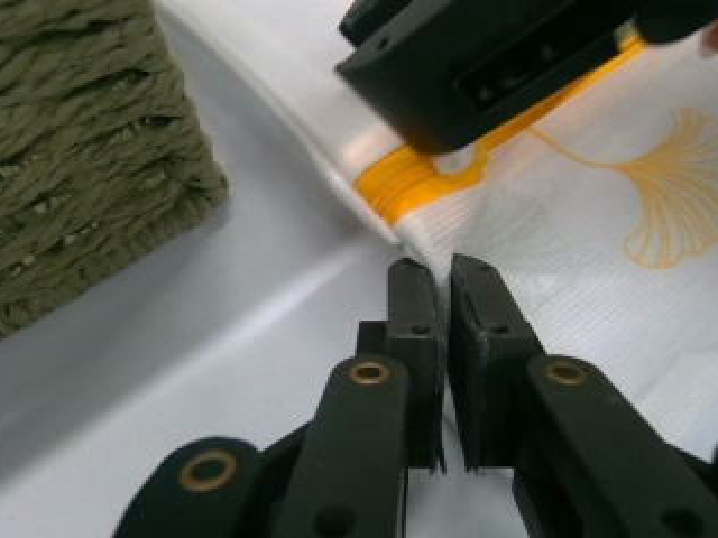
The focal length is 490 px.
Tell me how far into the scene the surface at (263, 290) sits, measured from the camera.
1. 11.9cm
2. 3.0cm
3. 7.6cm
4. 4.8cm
1.
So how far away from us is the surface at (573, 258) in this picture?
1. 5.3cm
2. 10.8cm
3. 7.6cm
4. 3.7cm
2.
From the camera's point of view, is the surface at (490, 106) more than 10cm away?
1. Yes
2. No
2.
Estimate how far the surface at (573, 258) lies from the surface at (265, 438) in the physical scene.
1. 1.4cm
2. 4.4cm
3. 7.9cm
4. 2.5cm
3.
